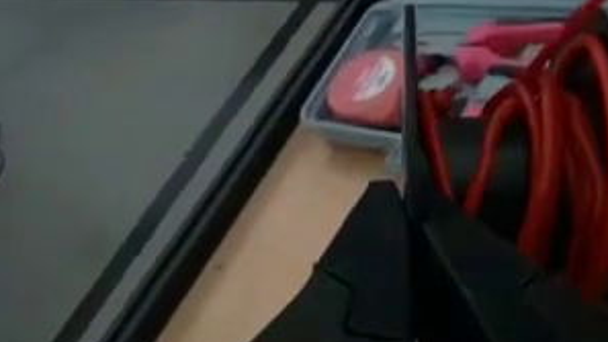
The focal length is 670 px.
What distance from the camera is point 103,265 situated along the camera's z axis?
5.502 ft

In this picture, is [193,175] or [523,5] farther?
[193,175]

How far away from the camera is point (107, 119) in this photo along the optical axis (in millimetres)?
2088

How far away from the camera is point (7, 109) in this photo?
2394 mm

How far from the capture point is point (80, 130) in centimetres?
211.2

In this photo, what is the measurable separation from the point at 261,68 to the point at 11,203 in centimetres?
82.9

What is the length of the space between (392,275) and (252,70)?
188.1 cm

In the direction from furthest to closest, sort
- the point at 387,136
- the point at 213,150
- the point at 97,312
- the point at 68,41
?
1. the point at 68,41
2. the point at 213,150
3. the point at 97,312
4. the point at 387,136

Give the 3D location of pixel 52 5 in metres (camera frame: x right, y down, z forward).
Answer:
(-1.057, -0.702, 2.817)

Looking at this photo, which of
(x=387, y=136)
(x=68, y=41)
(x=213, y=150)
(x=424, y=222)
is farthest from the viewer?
(x=68, y=41)

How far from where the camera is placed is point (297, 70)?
1.569 ft

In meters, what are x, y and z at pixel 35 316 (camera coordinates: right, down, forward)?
(-0.633, 0.340, 1.663)

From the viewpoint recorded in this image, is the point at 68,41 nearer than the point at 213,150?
No

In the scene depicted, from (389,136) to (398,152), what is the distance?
0.011 metres

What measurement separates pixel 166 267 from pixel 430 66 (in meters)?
0.206

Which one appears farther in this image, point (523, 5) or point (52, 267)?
point (52, 267)

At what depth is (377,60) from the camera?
43.4 cm

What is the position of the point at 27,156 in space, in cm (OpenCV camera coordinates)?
(-85.8, -5.0, 214.0)

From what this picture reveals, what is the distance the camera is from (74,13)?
2.681 meters

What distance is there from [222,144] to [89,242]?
415 millimetres

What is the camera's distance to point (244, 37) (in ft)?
6.730

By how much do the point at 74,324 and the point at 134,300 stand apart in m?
1.291

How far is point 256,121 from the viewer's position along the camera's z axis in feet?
1.531
